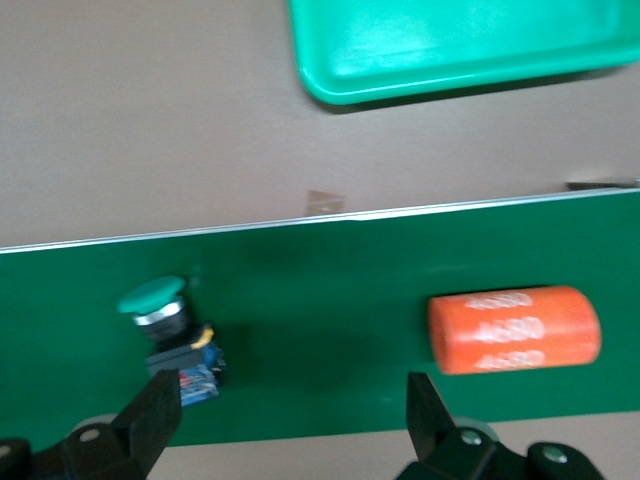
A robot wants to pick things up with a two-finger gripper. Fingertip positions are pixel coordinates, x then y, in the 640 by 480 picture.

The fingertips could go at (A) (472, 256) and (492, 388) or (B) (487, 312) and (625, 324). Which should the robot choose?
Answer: A

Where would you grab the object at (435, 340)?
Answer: [[497, 381], [510, 260]]

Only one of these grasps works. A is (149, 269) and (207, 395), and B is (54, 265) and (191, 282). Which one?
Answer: A

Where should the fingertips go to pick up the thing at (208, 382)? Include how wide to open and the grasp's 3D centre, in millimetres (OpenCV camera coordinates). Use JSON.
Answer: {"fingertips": [[121, 324], [257, 341]], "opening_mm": 87, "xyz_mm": [-84, 57, 243]}

